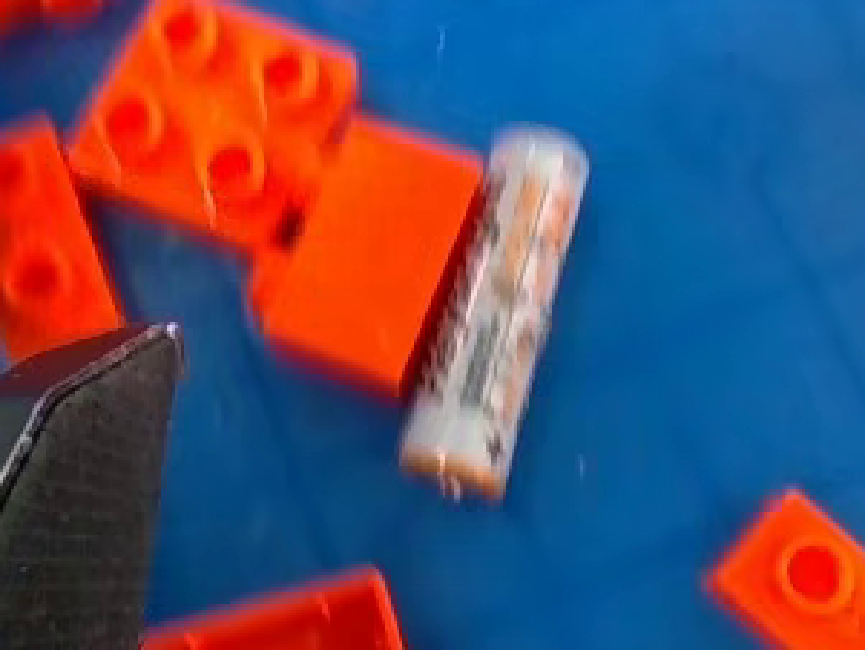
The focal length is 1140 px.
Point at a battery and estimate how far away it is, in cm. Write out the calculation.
Pixel: (492, 326)
Endpoints: (445, 494), (543, 130)
Apparent size = sqrt((543 - 445)**2 + (494 - 130)**2) = 377 px
Real size ~ 5.3 cm
Depth = focal length * real size / apparent size = 1140 * 5.3 / 377 = 16.0 cm
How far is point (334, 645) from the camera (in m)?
0.131
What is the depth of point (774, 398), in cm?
15.6
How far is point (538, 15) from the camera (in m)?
0.176
